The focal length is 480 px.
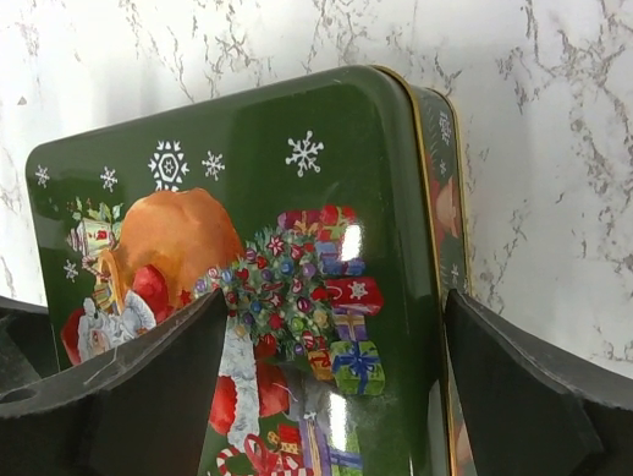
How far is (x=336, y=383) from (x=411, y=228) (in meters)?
0.050

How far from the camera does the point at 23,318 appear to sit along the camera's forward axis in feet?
0.809

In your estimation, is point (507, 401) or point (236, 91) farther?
point (236, 91)

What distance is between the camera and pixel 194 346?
0.120 metres

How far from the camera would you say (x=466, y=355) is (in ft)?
0.409

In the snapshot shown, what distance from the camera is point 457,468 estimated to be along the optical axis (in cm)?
14.2

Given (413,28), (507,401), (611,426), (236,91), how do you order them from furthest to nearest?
(236,91) > (413,28) > (507,401) > (611,426)

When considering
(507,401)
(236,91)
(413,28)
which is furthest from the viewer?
(236,91)

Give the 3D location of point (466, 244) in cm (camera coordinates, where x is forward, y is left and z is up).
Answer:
(16.6, -5.3, -0.2)

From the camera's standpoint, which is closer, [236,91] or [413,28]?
[413,28]

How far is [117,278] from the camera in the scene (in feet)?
0.606

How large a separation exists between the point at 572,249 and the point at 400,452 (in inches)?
3.37

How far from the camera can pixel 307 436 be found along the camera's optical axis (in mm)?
145

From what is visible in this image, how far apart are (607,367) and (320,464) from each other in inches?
3.86

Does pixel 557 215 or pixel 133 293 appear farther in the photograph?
pixel 133 293

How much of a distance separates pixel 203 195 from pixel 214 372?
0.056 m

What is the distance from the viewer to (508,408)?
94 mm

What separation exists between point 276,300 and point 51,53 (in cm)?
26.8

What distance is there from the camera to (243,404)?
0.157m

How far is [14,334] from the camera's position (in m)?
0.247

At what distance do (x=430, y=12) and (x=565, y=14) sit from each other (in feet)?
0.149

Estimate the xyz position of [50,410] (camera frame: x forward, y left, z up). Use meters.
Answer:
(0.065, 0.036, -0.023)

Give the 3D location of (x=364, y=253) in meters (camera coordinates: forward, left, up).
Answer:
(0.127, -0.013, -0.004)
